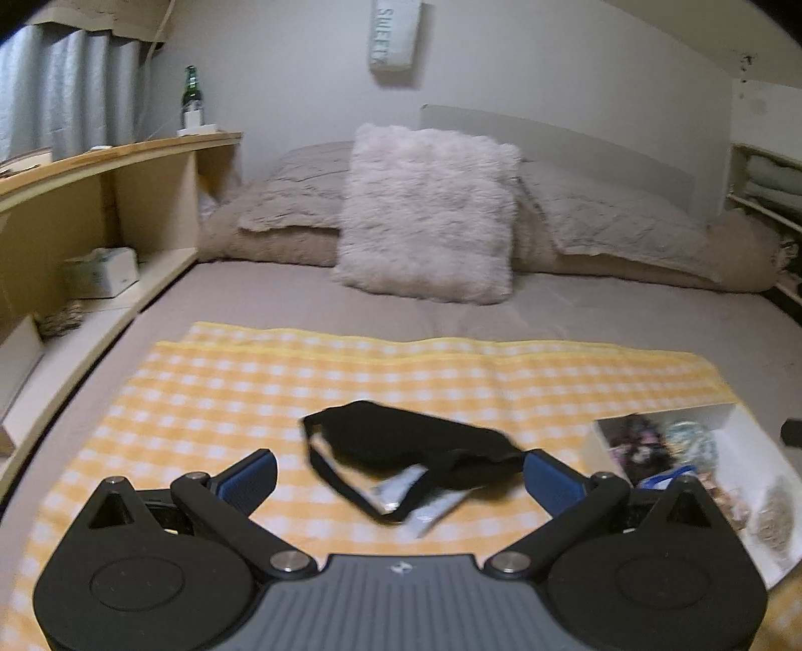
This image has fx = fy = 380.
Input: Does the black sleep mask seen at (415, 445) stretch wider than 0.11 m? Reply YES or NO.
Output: YES.
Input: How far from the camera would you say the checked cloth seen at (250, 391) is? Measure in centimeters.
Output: 45.0 cm.
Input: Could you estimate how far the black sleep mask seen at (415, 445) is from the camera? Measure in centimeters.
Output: 37.7 cm.
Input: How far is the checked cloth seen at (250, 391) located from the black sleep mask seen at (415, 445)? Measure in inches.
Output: 8.8 in.
